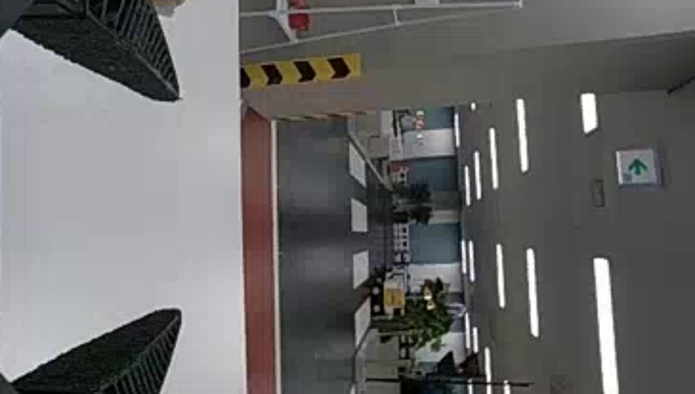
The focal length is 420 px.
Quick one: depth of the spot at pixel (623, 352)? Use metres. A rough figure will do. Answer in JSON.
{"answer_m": 3.4}
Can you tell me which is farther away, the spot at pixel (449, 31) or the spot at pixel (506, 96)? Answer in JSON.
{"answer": "spot at pixel (506, 96)"}
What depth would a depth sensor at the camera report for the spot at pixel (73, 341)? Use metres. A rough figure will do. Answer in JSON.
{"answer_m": 0.3}
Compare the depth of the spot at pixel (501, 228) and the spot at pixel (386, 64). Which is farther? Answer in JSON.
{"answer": "spot at pixel (501, 228)"}
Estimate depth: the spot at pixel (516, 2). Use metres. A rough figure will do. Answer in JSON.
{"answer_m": 1.9}
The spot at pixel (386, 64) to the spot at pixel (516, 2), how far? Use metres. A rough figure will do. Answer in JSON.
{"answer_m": 0.7}
